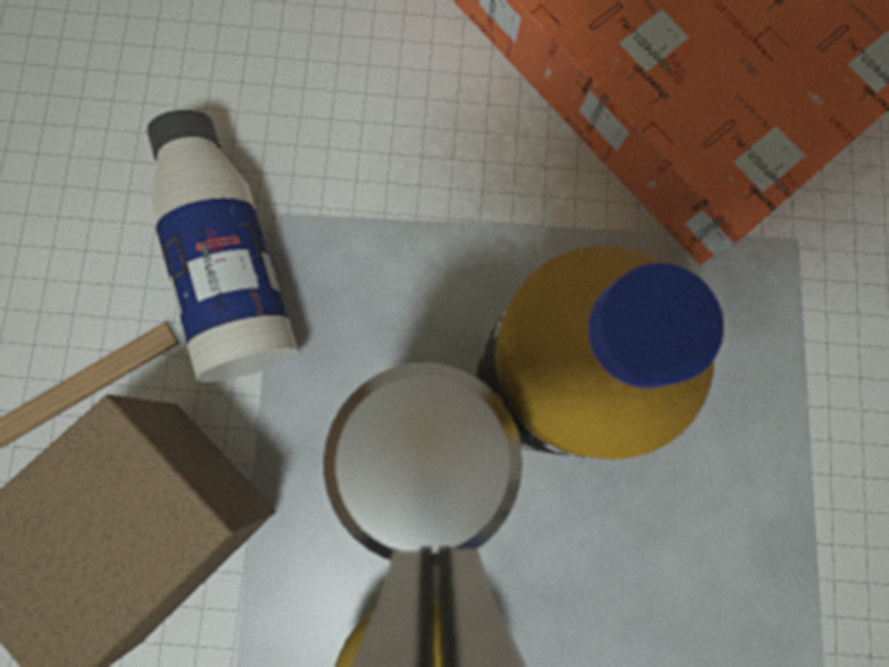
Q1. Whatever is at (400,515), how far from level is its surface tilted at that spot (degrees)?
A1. 0

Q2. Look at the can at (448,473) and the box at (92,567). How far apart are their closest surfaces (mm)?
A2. 46

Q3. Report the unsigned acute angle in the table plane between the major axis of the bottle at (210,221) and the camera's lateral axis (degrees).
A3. 71

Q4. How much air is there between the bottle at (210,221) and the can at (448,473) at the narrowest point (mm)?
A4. 46

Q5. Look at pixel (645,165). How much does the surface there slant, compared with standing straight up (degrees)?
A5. 0

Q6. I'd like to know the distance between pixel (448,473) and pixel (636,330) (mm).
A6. 59

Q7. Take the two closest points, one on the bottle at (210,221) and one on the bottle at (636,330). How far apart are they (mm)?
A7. 81

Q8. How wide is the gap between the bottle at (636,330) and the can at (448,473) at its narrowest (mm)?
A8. 6

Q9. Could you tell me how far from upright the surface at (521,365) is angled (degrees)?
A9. 35

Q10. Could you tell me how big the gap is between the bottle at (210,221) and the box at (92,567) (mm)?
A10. 19

